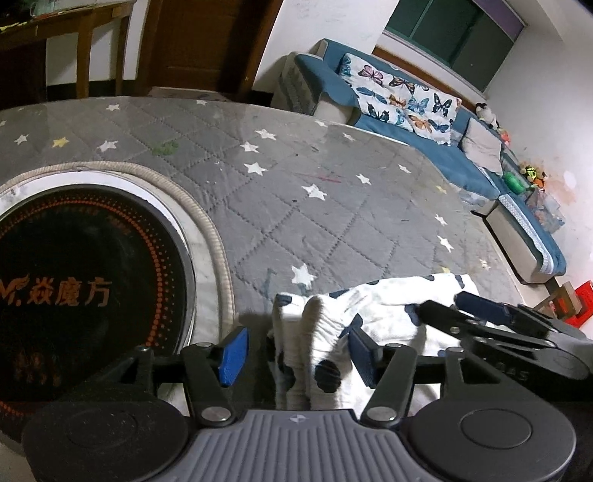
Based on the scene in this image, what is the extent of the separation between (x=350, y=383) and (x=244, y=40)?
2350 millimetres

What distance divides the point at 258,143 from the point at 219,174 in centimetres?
9.2

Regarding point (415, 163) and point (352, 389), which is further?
point (415, 163)

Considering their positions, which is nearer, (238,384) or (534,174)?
(238,384)

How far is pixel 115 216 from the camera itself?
21.1 centimetres

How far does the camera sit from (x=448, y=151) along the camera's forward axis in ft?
6.743

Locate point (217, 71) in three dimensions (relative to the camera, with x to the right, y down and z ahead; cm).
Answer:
(-63.4, -137.5, 192.7)

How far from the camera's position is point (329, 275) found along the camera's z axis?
0.244 m

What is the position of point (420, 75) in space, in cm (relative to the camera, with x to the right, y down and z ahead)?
(124.6, -171.0, 233.1)

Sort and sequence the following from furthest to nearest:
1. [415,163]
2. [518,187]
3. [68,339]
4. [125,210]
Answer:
[518,187]
[415,163]
[125,210]
[68,339]

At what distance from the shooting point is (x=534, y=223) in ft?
6.129

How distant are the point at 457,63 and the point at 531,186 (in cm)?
165.7

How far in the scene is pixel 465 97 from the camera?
2553mm

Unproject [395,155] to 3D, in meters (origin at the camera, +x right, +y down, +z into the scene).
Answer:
(0.183, -0.161, 0.491)

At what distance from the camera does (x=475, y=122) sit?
219.0cm

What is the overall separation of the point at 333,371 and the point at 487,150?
308.3 centimetres

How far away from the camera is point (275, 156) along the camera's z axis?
34.2 cm

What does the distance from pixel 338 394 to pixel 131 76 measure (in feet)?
7.546

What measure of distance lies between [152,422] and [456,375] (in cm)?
8.6

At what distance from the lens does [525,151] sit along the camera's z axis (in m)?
2.315

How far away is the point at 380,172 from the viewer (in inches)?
16.48

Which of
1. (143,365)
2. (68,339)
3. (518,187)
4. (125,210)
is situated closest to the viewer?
(143,365)

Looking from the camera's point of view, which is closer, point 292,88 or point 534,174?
point 292,88
